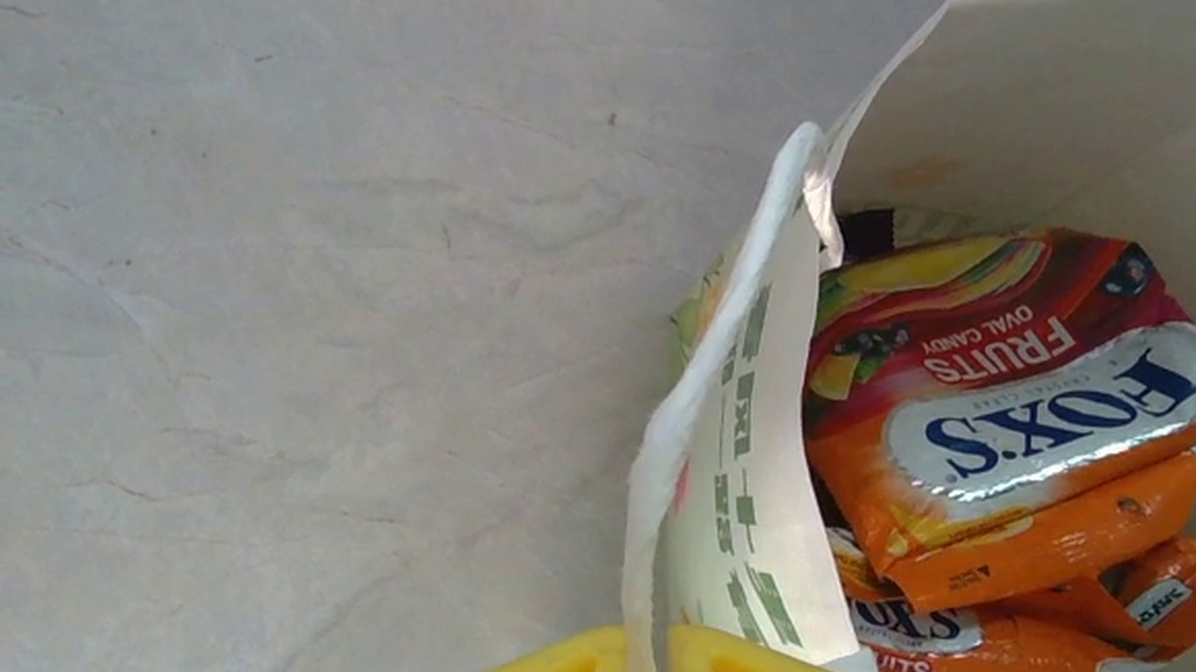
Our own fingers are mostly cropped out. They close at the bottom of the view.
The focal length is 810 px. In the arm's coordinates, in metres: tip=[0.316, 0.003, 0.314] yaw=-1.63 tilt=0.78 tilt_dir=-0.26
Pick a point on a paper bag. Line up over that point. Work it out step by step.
Paper bag: at (1135, 104)
Where the gripper would land: (525, 630)
Error right in the picture ≈ 0.151 m
Error up in the picture ≈ 0.141 m
Picture right, in the arm's axes = (cos(yaw), sin(yaw)) = (cos(-1.63), sin(-1.63)) = (-0.059, -0.998)
Picture up, in the arm's axes = (-sin(yaw), cos(yaw)) = (0.998, -0.059)
Move = error right × picture right + error up × picture up = 0.151 × (-0.059, -0.998) + 0.141 × (0.998, -0.059) = (0.132, -0.159) m
Target = tip + move = (0.316, 0.003) + (0.132, -0.159) = (0.448, -0.156) m
Length of the move = √(0.132² + (-0.159)²) = 0.207 m
Lined up before moving (within 0.02 m)? 0.207 ≥ 0.02, so no
